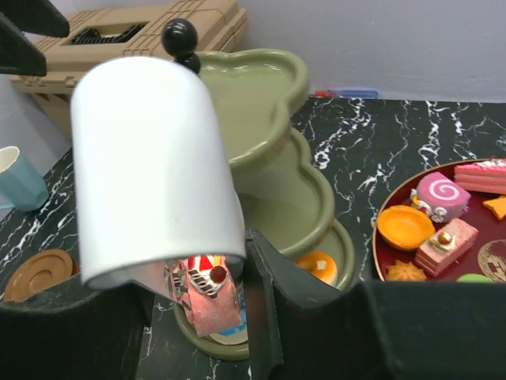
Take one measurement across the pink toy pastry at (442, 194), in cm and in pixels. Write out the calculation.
Actual size: about 5.5 cm
Edges: (428, 215), (451, 181)
Apparent size = sqrt((451 - 428)^2 + (215 - 181)^2) = 41 px
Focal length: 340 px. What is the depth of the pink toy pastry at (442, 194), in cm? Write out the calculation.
Depth = focal length * actual size / apparent size = 340 * 5.5 / 41 = 45.6 cm
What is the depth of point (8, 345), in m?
0.04
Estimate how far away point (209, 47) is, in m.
0.53
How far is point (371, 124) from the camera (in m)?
0.60
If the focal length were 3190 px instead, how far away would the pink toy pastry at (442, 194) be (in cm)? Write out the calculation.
Depth = focal length * actual size / apparent size = 3190 * 5.5 / 41 = 427.9 cm
